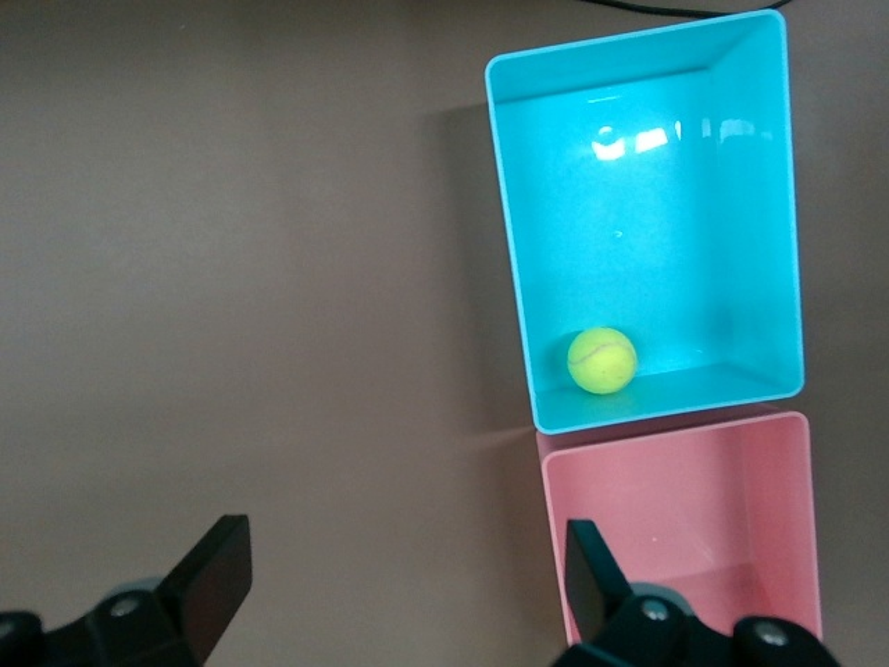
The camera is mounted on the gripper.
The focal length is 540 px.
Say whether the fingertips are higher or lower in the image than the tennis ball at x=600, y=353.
The fingertips are lower in the image.
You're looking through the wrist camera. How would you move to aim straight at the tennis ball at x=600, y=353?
Approximately 16.1 centimetres to the right and 0.1 centimetres up.
